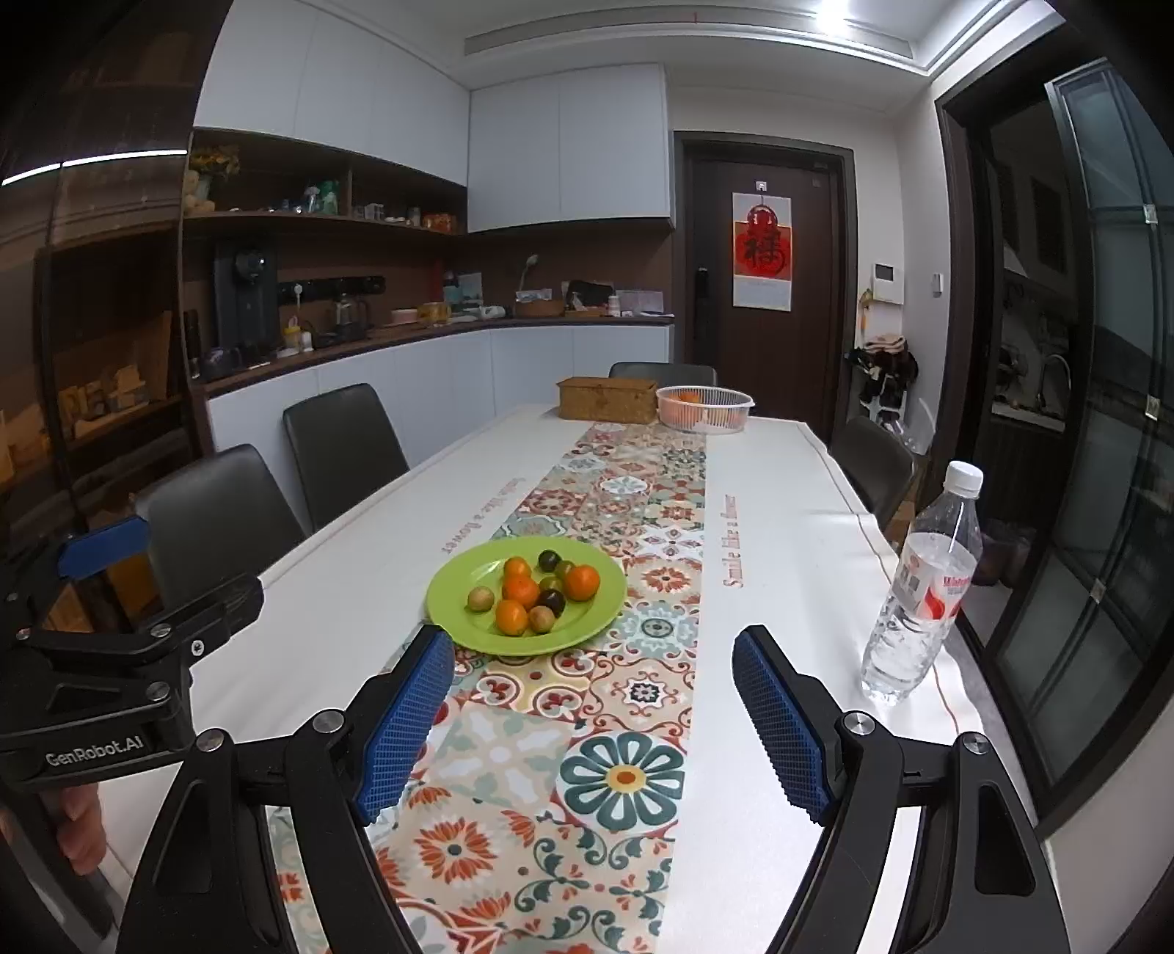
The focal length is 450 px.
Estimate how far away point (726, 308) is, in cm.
226.6
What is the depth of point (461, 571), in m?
0.522
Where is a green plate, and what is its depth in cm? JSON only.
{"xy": [475, 568], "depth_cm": 53.2}
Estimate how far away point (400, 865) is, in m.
0.212
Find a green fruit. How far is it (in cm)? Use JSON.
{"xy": [548, 597], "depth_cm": 45.9}
